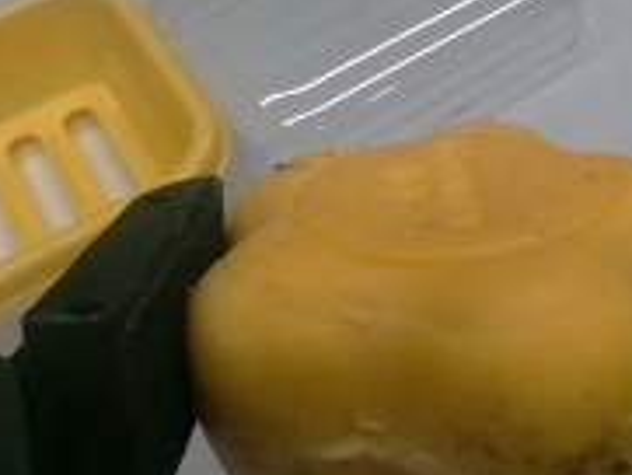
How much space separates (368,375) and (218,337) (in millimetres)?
17

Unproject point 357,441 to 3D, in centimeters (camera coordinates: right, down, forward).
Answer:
(0.5, 2.1, 8.0)

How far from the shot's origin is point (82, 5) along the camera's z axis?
0.292 m

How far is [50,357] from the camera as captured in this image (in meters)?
0.072

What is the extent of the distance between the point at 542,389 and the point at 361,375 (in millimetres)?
18

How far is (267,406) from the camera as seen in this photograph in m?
0.080

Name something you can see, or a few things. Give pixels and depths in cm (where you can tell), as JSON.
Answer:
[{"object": "yellow soap", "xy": [455, 333], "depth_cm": 7.3}, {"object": "clear lid", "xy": [385, 12]}]

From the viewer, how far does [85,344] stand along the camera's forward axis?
71mm

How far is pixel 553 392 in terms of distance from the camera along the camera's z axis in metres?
0.069

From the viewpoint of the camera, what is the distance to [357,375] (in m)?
0.077

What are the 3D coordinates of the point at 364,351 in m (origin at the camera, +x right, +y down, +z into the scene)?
(0.005, 0.011, 0.077)

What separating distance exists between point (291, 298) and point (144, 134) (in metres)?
0.219

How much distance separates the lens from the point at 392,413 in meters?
0.077

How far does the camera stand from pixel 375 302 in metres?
0.078
